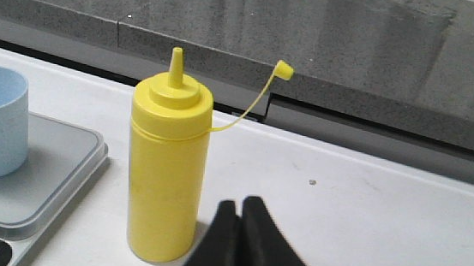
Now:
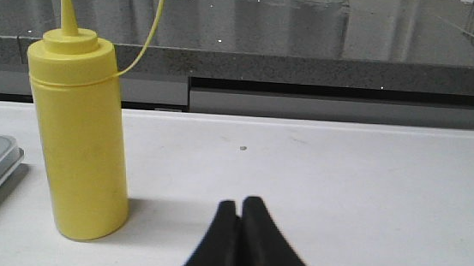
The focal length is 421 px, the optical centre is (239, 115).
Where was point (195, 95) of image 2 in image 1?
[275, 108]
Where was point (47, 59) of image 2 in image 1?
[150, 112]
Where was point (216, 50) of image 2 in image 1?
[306, 72]
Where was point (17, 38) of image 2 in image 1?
[117, 23]
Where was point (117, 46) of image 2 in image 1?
[208, 49]
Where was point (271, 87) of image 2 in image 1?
[353, 117]
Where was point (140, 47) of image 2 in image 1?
[230, 55]
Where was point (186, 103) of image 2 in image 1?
[263, 113]
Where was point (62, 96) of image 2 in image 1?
[157, 149]
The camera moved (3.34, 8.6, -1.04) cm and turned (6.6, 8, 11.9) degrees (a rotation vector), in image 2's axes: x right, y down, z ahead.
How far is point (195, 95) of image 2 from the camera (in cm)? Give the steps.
Match in image 1: (275, 108)
Lens distortion: small
Without the rotation = (275, 108) rotated by (-6.6, -8, -11.9) degrees = (219, 155)
Parallax in y = 155 - 95 = 60 px
Pixels from centre = 155 - 115 = 40 px
Depth = (focal length · move down - pixels from centre · move ahead) / parallax = (421 · 8.6 - 40 · (-1.04)) / 60 = (3620.6 - (-41.6)) / 60 = 3662.2 / 60 = 61.0 cm
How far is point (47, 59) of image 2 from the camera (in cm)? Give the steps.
Match in image 1: (150, 112)
Lens distortion: small
Without the rotation = (150, 112) rotated by (-6.6, -8, -11.9) degrees = (92, 187)
Parallax in y = 187 - 59 = 128 px
Pixels from centre = 187 - 115 = 72 px
Depth = (focal length · move down - pixels from centre · move ahead) / parallax = (421 · 8.6 - 72 · (-1.04)) / 128 = (3620.6 - (-74.88)) / 128 = 3695.48 / 128 = 28.9 cm
